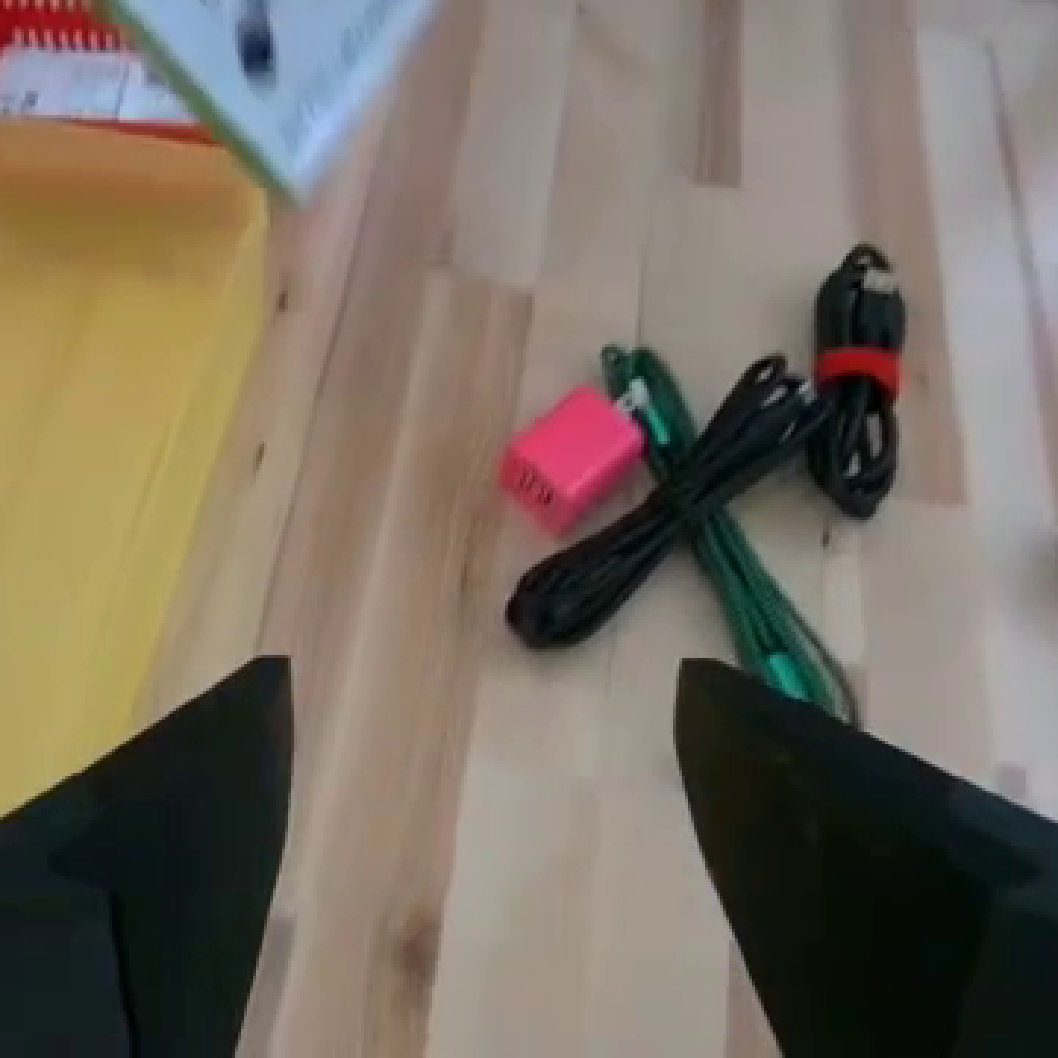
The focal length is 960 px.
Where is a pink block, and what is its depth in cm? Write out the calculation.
Pixel: (568, 456)
Endpoints: (517, 504), (624, 411)
Size in pixels = √((624 − 517)² + (504 − 411)²) = 142 px
Real size ≈ 5.0 cm
Depth = focal length × real size ÷ size in pixels = 960 × 5.0 ÷ 142 = 33.8 cm
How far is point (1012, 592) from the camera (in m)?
0.353
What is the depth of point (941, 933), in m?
0.063
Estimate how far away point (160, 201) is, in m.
0.370
